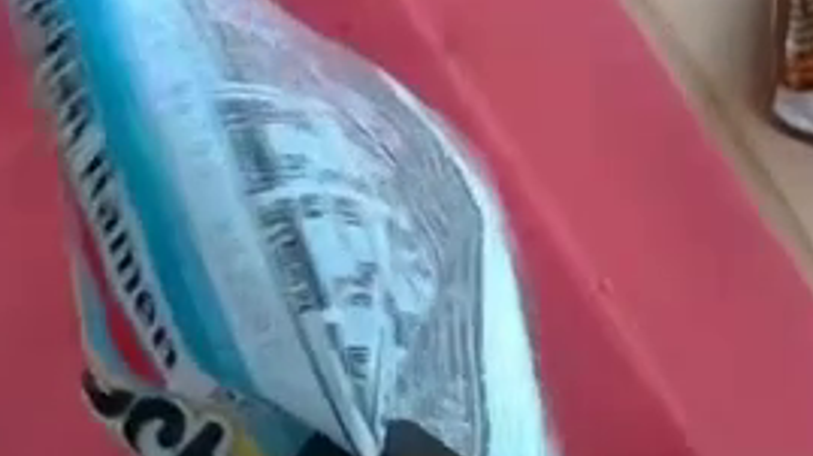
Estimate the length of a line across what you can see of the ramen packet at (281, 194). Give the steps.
Physical span ≈ 4.7 cm
Endpoints: (75, 239), (468, 155)
Span in pixels = √((468 − 75)² + (239 − 155)²) = 402 px
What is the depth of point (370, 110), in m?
0.111
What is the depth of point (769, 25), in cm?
25.2
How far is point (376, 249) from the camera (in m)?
0.104
